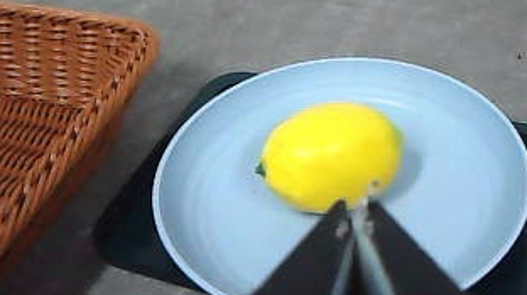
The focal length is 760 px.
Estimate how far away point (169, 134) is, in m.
0.471
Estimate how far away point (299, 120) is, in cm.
39.1
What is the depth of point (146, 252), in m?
0.398
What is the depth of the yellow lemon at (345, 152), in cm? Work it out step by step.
Actual span ~ 7.4 cm
Opposite edges: (262, 173), (402, 139)
Span in pixels = sqrt((402 - 262)**2 + (173 - 139)**2) = 144 px
Distance from the camera = focal length * actual span / span in pixels = 760 * 7.4 / 144 = 39.1 cm
